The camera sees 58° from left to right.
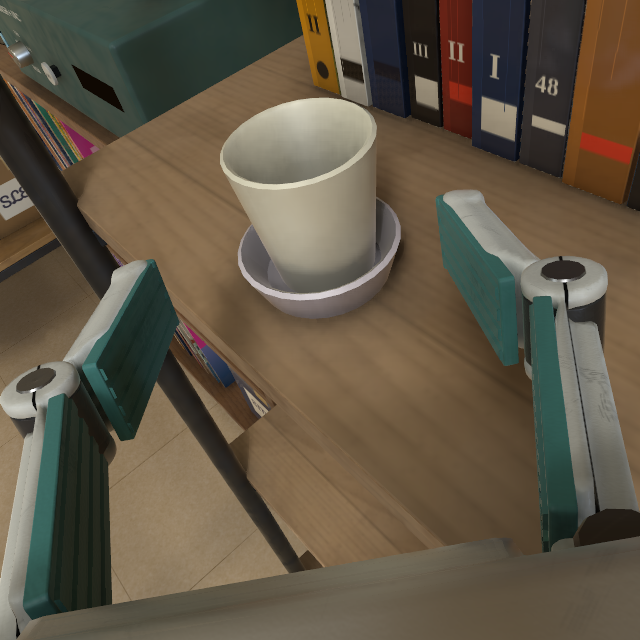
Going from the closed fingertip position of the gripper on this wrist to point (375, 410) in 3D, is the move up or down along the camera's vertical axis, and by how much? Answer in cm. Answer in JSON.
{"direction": "down", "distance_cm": 4.4}

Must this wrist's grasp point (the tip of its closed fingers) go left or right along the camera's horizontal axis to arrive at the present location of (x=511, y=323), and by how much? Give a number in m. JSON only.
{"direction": "right", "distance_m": 0.049}

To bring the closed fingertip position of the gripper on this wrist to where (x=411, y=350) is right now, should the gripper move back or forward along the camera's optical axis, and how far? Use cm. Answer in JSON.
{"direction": "forward", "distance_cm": 5.3}

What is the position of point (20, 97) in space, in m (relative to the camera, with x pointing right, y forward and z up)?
(-0.554, 1.072, 0.412)

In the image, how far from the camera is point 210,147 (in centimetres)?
35.7

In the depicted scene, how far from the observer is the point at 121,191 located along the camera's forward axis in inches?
13.49

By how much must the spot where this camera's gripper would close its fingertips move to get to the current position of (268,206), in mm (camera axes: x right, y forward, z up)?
(-13, 35, 30)

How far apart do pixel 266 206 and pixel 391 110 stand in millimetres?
166

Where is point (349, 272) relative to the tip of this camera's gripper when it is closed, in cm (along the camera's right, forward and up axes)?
(1.8, 6.8, 0.9)

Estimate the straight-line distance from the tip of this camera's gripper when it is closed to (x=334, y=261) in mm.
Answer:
61

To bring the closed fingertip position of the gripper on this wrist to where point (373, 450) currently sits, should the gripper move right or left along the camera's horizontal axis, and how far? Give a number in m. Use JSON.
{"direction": "right", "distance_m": 0.024}

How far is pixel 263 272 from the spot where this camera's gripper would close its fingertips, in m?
0.091

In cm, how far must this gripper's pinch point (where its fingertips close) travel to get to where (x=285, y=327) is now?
7.5

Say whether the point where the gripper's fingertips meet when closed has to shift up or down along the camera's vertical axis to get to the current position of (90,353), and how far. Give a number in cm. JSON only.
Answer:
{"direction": "down", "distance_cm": 1.9}

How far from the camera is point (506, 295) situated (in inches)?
5.03

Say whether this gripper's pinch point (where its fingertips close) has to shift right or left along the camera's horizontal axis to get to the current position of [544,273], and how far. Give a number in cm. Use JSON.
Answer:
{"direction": "right", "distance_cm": 5.2}

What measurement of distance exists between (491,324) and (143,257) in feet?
0.684

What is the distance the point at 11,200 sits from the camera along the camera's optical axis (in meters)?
1.434

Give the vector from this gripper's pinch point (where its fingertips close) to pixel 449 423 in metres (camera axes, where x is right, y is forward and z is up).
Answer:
(0.050, 0.029, -0.047)

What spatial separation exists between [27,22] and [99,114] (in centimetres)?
12.6
